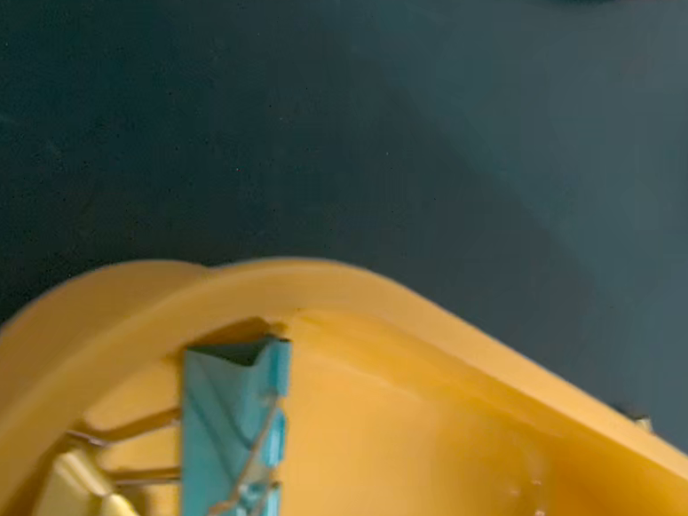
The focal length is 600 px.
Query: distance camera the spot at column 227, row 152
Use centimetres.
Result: About 13.8 centimetres
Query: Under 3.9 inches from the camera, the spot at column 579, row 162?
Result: No
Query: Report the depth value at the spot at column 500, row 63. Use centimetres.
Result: About 18.6 centimetres
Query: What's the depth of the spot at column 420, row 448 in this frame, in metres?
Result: About 0.190 metres
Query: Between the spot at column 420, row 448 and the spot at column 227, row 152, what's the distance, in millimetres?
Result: About 109 millimetres
